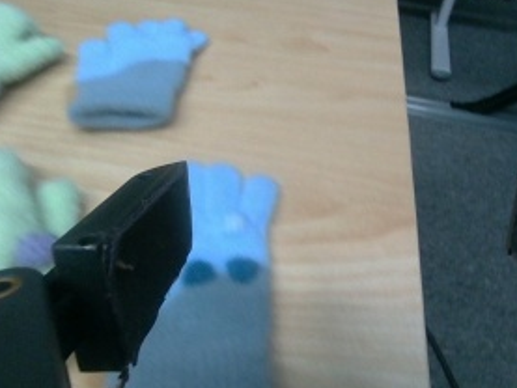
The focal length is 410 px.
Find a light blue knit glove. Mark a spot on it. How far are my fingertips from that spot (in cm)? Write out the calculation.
Where the fingertips would meet: at (341, 191), depth ≈ 11.2 cm
Light blue knit glove: at (133, 69), depth ≈ 26.4 cm
Ahead = object depth − fingertip depth = 26.4 − 11.2 = 15.2 cm
Right of the fingertips ≈ -12.4 cm
Down from the fingertips ≈ -7.0 cm
Straight-line distance = √(ahead² + right² + down²) = √(15.2² + (-12.4)² + (-7.0)²) = 20.8 cm
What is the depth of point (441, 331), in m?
0.812
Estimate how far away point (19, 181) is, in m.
0.182
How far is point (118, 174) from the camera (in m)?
0.220
